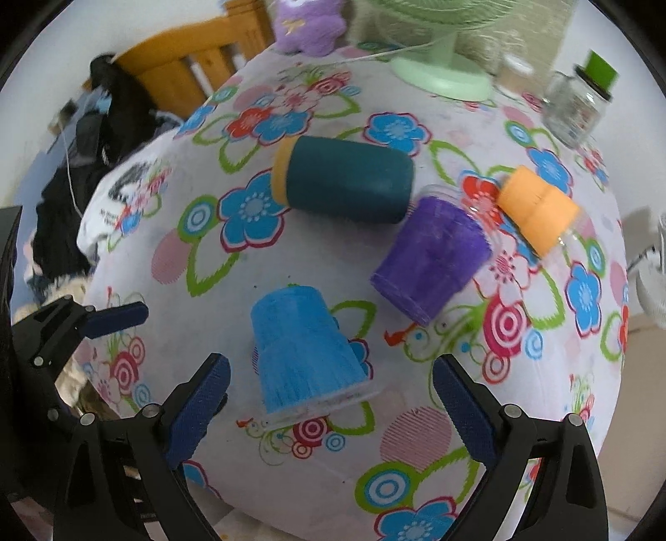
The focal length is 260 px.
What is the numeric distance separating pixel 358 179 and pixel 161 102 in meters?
0.935

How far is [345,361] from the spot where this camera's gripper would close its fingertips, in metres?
0.015

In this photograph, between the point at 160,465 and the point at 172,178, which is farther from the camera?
the point at 172,178

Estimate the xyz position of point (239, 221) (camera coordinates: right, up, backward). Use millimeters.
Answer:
(-90, 62, -235)

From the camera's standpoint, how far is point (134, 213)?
0.261m

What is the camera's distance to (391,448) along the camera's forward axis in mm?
170

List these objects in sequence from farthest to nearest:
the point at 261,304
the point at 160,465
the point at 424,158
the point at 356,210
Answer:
the point at 424,158, the point at 356,210, the point at 261,304, the point at 160,465

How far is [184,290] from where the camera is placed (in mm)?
223

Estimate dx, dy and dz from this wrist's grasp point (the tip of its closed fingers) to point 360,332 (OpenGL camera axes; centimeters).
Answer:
(2.2, -0.1, -6.8)

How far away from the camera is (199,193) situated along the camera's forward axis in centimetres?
25.3

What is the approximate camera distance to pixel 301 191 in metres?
0.188

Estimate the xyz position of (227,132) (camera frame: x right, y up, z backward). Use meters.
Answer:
(-0.139, 0.204, -0.278)

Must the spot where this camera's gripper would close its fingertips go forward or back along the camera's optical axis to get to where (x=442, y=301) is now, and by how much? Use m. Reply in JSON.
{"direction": "forward", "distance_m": 0.027}

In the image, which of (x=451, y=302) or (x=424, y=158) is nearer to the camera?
(x=451, y=302)

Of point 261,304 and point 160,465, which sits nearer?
point 160,465

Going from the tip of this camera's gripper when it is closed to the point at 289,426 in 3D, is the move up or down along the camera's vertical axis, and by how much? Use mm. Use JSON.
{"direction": "down", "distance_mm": 78}

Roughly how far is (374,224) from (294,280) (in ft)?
0.278

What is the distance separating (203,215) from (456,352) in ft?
0.908

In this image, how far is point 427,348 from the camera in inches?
7.43

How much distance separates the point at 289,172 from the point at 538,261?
0.817 ft

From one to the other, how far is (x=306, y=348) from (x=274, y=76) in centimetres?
41.9

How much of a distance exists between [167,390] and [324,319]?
0.181 metres

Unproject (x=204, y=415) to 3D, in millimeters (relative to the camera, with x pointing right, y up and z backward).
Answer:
(-51, -53, -84)

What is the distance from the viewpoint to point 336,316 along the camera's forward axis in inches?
7.98

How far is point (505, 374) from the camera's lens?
174mm

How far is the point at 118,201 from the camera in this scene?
371 millimetres

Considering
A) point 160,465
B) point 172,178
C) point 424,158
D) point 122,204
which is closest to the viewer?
point 160,465
